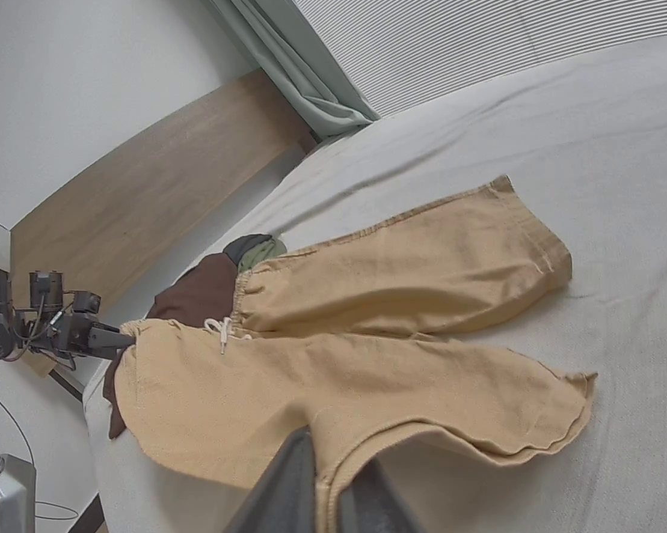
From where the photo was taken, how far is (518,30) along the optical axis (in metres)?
0.810

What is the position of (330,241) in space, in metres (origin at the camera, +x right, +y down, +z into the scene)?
(-0.005, -0.042, 0.526)

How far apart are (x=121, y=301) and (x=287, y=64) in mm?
1136

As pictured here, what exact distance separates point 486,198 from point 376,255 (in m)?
0.169

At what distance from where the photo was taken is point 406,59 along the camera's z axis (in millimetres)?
1068

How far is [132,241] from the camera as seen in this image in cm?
91.2

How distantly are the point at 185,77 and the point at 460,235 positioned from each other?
129.0 cm

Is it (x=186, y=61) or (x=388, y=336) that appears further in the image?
(x=186, y=61)

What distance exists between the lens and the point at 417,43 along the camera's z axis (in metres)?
1.006

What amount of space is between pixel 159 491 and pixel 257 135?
1298mm

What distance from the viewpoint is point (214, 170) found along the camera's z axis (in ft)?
3.721

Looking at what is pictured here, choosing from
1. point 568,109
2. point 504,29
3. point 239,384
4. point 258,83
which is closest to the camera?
point 239,384

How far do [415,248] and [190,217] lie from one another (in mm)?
926

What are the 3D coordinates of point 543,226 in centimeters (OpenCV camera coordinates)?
(21.9, -4.2, 28.9)

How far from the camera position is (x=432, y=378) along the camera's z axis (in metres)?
0.211

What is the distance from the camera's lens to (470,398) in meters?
0.177

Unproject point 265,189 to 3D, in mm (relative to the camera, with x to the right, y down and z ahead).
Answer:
(-292, -331, 1304)

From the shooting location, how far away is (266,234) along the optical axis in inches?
30.32

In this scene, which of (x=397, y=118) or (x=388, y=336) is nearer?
(x=388, y=336)

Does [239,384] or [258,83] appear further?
[258,83]

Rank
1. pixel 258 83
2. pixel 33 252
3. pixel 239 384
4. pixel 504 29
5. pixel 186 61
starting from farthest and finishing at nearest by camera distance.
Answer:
1. pixel 258 83
2. pixel 186 61
3. pixel 504 29
4. pixel 33 252
5. pixel 239 384

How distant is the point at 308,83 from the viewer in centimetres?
122.5

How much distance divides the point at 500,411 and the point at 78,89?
138.0 cm
